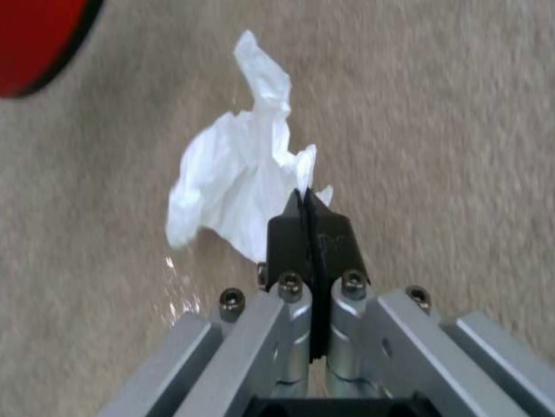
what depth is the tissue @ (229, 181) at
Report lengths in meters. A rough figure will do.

0.17 meters

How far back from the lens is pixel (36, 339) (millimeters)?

211 millimeters

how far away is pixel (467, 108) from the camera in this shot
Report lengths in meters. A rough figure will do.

0.16 meters

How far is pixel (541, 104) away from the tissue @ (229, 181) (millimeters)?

165 millimeters

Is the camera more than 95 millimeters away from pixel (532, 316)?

yes

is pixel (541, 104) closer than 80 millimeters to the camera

no

